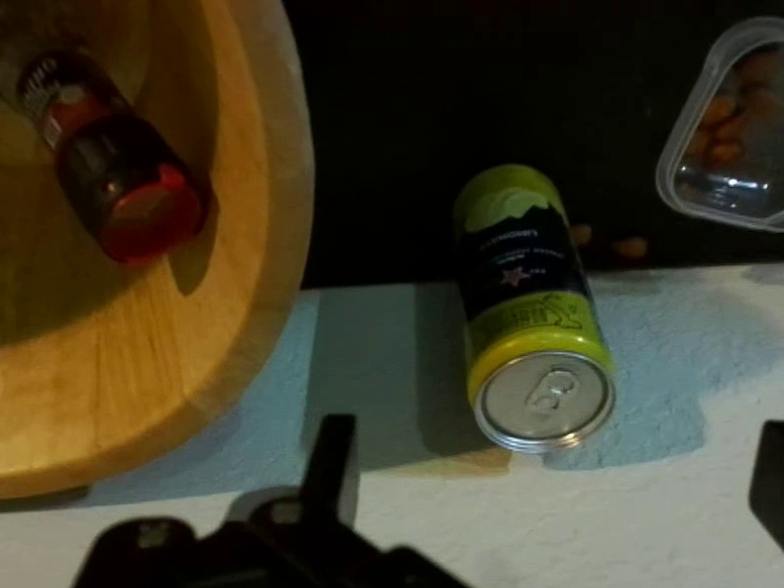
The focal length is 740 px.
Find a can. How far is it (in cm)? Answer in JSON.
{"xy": [525, 271], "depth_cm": 29.6}
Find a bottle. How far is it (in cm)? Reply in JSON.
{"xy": [101, 150], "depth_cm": 25.1}
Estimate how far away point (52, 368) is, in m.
0.308
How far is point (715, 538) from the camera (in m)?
0.288
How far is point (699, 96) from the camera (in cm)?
33.6
